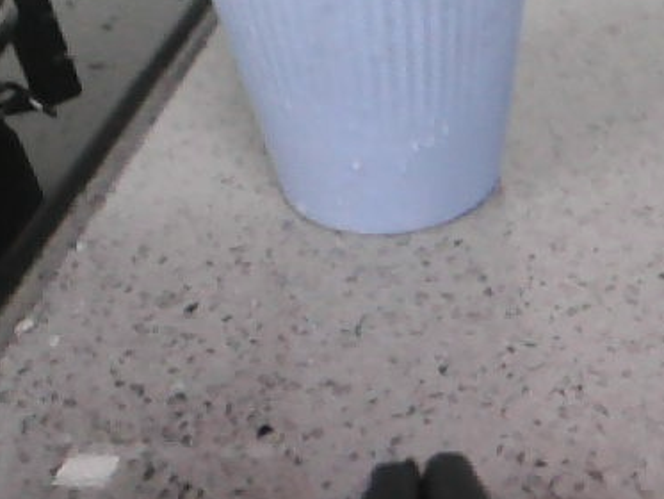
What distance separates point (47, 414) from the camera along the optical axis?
0.17 meters

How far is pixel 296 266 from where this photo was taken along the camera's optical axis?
0.20m

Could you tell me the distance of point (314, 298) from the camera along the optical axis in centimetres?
19.2

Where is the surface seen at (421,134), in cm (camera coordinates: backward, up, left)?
(-18.7, 2.5, -1.9)

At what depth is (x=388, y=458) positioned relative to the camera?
0.15 meters

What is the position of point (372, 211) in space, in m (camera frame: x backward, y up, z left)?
(-0.203, 0.009, -0.010)

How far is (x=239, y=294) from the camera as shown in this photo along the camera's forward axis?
19.6 centimetres

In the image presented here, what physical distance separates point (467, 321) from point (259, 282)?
0.161 ft

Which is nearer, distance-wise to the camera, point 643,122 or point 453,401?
point 453,401

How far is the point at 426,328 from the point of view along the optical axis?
17.9cm

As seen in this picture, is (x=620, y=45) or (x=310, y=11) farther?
(x=620, y=45)

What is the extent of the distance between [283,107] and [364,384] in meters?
0.06

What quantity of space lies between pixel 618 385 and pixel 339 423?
53mm

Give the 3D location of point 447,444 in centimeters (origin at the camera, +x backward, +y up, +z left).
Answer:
(-15.4, -3.5, -2.1)

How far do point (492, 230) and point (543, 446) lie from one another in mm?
67

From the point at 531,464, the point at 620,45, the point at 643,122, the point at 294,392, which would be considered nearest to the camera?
the point at 531,464

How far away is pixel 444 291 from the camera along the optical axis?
18.8 centimetres

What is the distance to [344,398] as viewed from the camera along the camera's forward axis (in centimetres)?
16.6

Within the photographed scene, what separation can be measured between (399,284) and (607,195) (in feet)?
0.19

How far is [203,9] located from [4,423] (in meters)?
0.19

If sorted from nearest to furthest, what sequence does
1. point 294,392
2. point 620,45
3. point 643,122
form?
1. point 294,392
2. point 643,122
3. point 620,45

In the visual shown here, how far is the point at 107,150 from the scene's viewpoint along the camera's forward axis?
0.828 ft

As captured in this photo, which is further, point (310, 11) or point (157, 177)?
point (157, 177)
